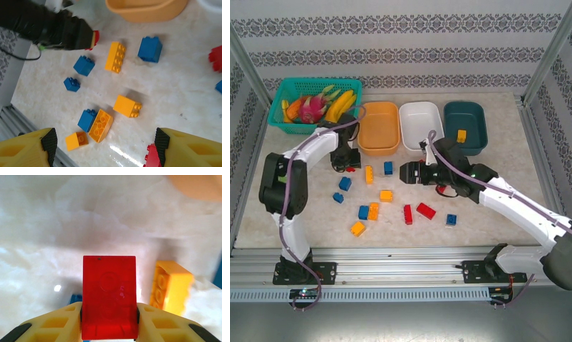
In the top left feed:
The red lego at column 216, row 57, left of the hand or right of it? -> right
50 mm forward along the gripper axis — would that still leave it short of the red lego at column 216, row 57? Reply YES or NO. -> YES
